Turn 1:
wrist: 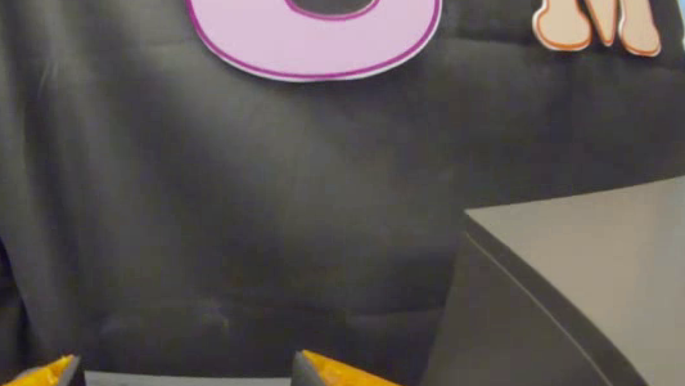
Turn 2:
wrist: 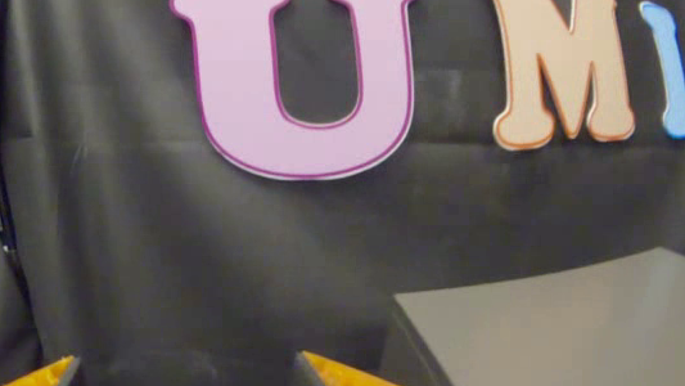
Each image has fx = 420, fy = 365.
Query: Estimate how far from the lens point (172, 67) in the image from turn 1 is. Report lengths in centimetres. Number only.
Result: 39.2
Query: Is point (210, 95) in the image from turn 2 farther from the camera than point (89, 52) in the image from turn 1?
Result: yes
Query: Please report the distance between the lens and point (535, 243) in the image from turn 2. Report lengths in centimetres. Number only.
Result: 57.5
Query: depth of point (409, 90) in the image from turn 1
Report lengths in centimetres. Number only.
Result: 43.5
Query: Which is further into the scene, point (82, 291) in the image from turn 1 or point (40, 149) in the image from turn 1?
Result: point (82, 291) in the image from turn 1
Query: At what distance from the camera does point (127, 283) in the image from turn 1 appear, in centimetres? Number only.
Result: 45.1
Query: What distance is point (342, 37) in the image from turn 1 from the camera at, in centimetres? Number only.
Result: 40.3
